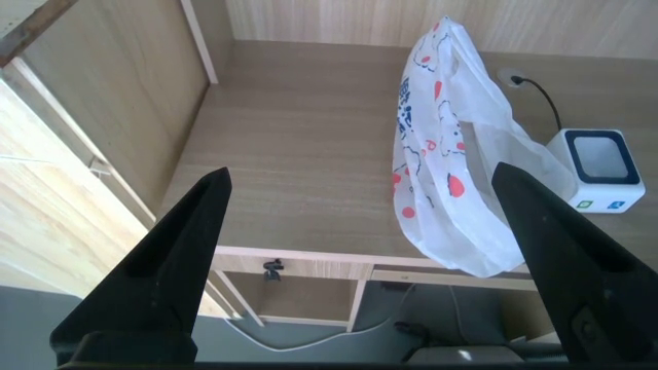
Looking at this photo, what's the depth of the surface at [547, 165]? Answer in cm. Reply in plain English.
45.6 cm.
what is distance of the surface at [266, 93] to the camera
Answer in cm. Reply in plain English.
About 60.1 cm from the camera.
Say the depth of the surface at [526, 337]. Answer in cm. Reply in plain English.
Depth: 90.3 cm.
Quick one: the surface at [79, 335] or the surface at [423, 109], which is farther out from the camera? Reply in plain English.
The surface at [423, 109] is the more distant one.
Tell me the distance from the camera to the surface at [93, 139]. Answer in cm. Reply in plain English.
Roughly 36.9 cm.
